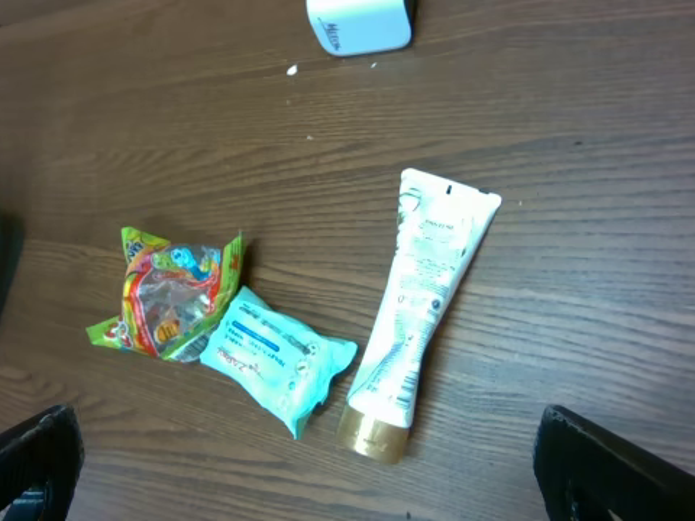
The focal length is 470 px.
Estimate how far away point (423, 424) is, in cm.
34.5
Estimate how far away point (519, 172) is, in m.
0.358
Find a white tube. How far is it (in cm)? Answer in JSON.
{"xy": [446, 210], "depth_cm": 34.4}
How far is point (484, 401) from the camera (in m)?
0.330
